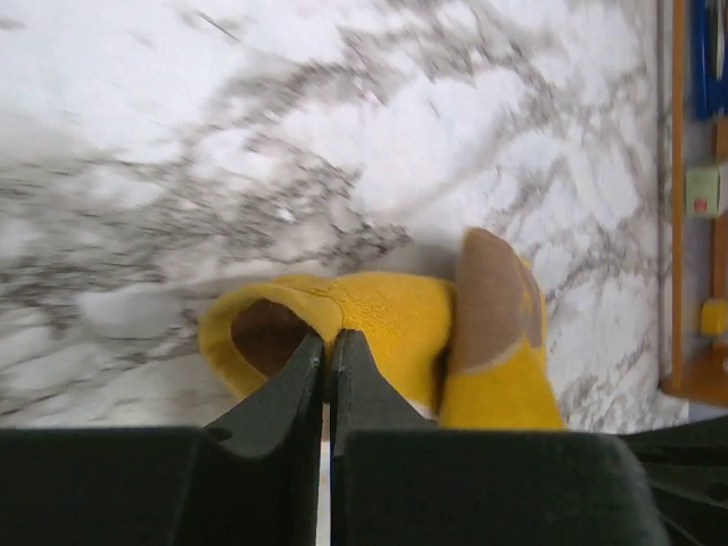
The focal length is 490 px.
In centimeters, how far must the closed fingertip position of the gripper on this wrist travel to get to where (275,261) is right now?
10.1

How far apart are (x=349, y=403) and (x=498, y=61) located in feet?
1.082

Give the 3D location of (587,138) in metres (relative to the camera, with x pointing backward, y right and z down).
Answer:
(-0.448, 0.202, -0.122)

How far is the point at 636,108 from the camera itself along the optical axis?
1.702 feet

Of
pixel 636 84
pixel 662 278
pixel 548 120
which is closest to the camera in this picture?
pixel 548 120

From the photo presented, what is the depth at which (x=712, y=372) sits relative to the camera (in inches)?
25.20

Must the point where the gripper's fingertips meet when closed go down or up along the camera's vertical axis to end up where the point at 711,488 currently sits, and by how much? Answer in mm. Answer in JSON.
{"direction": "down", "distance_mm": 72}

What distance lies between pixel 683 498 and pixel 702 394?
1.467ft

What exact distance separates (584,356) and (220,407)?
370mm

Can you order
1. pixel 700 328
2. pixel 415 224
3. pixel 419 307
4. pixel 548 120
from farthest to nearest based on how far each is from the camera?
pixel 700 328
pixel 548 120
pixel 415 224
pixel 419 307

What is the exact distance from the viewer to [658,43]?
54.8cm

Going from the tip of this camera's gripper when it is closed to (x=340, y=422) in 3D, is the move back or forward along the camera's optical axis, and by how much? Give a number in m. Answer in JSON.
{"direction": "back", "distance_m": 0.068}

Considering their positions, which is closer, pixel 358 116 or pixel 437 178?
pixel 358 116

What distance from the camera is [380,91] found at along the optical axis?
27.9cm

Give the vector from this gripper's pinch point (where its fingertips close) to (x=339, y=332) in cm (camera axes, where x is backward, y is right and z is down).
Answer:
(0.1, 0.2, -0.3)

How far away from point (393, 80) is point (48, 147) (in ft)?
0.601

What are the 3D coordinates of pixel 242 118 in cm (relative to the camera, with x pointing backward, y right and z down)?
(-22.4, -5.5, -7.0)

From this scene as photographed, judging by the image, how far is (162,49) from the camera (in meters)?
0.199

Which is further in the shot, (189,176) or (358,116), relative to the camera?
(358,116)

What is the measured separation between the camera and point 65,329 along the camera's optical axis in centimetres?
18.1

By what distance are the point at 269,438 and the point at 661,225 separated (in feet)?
2.091

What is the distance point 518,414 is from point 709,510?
0.306 feet

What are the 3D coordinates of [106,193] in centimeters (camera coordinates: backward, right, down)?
(-18.8, -10.0, -3.0)

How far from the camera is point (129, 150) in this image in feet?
0.633

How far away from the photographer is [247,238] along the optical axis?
0.752 feet

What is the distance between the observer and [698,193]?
1.906 feet

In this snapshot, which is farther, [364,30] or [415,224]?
[415,224]
